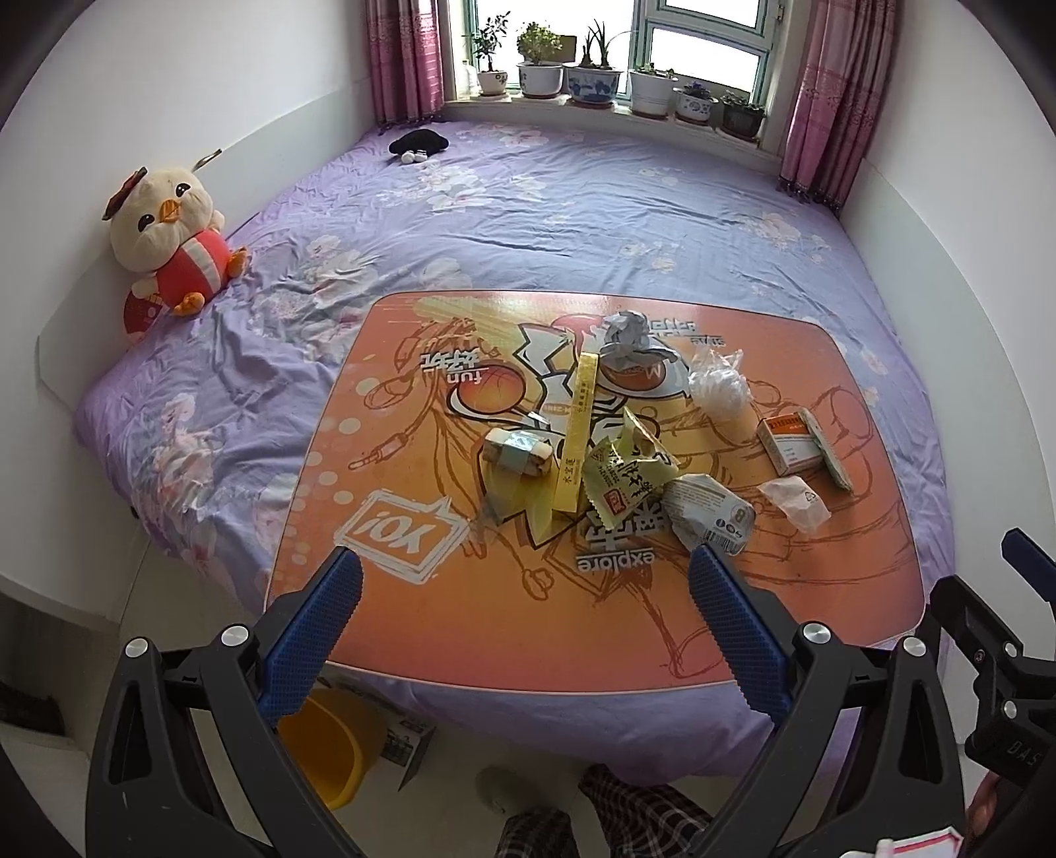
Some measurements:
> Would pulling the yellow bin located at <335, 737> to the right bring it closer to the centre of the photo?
yes
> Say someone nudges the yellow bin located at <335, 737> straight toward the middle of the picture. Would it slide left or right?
right
